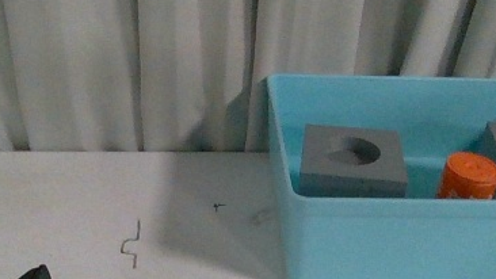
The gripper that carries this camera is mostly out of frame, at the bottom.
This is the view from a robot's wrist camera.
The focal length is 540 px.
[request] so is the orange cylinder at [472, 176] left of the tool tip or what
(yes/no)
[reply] no
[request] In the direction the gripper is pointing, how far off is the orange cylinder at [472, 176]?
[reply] 30.1 cm
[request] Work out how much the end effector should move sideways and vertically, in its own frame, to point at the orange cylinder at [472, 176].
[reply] right: 20.7 cm / down: 16.6 cm
